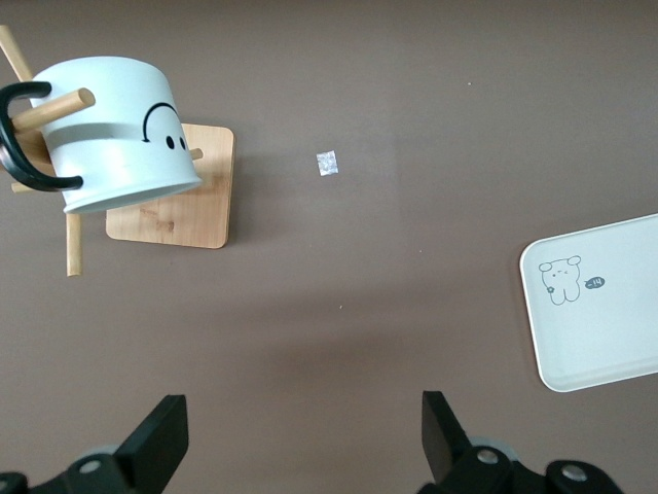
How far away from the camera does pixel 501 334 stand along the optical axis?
1.823 ft

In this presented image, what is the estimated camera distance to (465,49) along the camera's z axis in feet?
1.73

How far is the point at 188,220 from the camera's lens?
532mm

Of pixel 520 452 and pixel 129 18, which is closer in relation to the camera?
pixel 129 18

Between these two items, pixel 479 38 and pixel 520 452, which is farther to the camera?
pixel 520 452

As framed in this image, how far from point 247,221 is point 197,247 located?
7.6 centimetres

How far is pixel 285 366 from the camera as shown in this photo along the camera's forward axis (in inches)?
21.92

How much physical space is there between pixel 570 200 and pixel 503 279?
0.464 ft

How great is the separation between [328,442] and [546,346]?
33.6 cm

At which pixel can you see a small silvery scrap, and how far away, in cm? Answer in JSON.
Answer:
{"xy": [326, 163], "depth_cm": 53.8}

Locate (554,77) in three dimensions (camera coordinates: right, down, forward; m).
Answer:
(0.299, -0.234, 0.532)

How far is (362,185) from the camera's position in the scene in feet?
1.77

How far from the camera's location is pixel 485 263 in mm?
548

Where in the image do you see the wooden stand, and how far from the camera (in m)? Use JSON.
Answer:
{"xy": [174, 210], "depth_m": 0.531}

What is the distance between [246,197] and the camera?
0.54 metres

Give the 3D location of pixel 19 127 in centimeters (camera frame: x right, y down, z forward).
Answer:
(-17.6, -7.0, 22.2)

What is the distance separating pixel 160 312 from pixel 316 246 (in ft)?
0.77

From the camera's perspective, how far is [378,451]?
1.860ft
